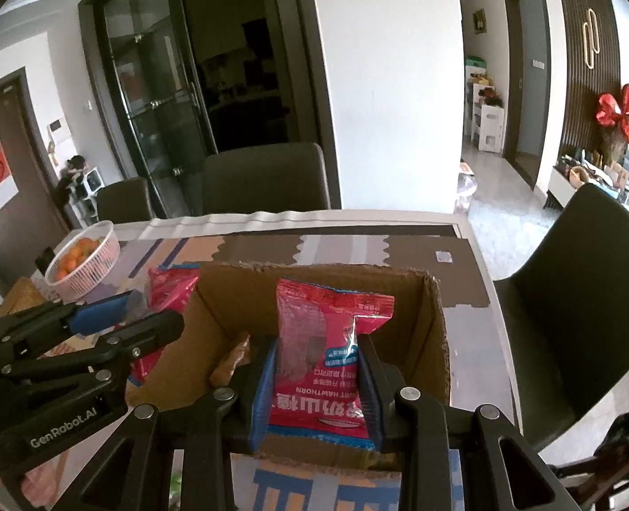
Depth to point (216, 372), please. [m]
0.262 metres.
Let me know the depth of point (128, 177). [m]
1.598 metres.
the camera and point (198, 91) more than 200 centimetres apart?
No.
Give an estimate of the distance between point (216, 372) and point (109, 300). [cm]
16.3 centimetres.
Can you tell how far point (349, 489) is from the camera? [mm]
190 millimetres.
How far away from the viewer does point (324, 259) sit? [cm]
45.5 centimetres.
